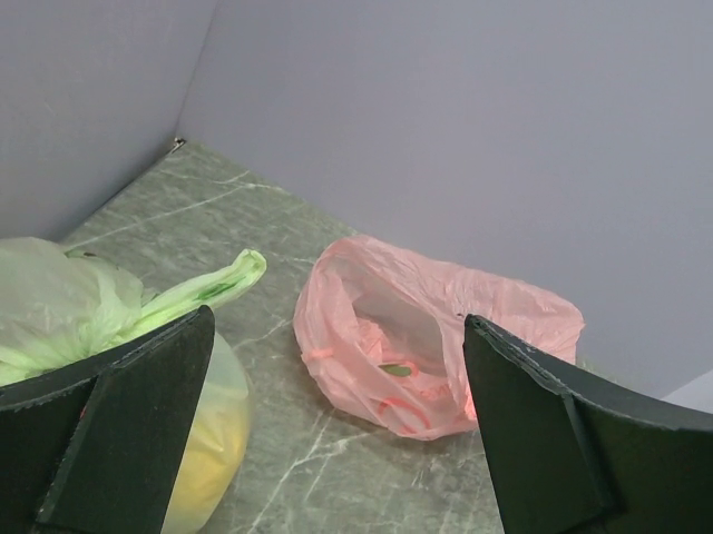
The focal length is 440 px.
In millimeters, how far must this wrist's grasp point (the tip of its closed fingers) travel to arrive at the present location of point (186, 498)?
247

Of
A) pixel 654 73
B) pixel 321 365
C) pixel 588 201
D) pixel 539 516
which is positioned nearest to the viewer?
pixel 539 516

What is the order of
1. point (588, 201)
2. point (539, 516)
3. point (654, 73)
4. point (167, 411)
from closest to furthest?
point (539, 516) < point (167, 411) < point (654, 73) < point (588, 201)

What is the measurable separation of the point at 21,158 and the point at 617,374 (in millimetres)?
1132

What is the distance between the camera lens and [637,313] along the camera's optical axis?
879 millimetres

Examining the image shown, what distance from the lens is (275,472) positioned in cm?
44.6

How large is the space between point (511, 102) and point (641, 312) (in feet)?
1.71

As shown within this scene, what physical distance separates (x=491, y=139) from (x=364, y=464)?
0.54 metres

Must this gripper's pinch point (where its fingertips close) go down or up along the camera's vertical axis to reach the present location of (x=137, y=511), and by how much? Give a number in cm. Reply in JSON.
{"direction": "down", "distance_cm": 3.8}

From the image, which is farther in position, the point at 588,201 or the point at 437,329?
the point at 588,201

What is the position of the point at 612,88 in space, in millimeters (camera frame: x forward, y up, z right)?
(645, 272, 385)

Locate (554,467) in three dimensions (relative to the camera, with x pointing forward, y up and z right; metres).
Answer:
(0.082, -0.038, 0.038)

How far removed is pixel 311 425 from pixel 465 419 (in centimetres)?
17.6

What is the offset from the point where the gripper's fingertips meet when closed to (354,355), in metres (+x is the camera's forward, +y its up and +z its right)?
(0.350, -0.080, 0.006)

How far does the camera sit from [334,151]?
767 millimetres

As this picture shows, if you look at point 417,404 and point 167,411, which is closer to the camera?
point 167,411

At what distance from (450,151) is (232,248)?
1.295 ft

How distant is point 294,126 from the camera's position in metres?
0.75

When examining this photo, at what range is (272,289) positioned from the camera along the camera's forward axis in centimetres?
62.1

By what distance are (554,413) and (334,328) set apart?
1.427 ft

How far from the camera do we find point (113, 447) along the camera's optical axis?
8.9cm

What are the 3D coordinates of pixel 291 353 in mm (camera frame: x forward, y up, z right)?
(560, -107, -82)

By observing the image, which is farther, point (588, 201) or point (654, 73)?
point (588, 201)

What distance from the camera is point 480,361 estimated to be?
13.2 centimetres

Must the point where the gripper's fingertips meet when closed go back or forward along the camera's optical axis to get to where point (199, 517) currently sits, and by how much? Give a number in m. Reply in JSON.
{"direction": "forward", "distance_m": 0.176}

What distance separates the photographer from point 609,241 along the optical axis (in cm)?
79.5

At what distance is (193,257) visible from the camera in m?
0.59
